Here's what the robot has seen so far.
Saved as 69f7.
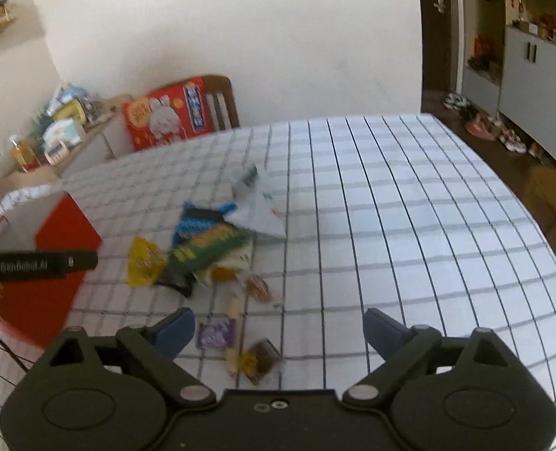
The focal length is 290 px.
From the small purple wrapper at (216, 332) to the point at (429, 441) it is 242 mm.
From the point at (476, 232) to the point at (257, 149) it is 373 mm.
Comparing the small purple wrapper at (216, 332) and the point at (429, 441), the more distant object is the small purple wrapper at (216, 332).
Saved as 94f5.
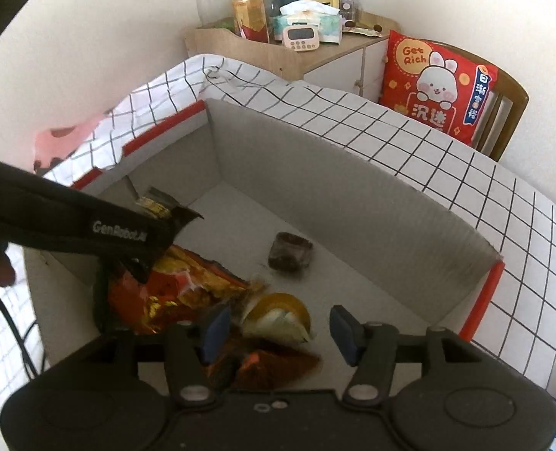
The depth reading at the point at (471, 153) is 334 mm.
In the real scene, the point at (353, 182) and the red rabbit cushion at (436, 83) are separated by 732 mm, point to point.
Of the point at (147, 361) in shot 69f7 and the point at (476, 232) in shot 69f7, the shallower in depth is the point at (147, 361) in shot 69f7.
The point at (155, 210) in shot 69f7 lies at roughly 420 mm from the camera.
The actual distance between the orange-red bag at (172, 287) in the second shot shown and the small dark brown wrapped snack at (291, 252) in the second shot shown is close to 97 mm.
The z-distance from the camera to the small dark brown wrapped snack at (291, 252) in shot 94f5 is 229 mm.
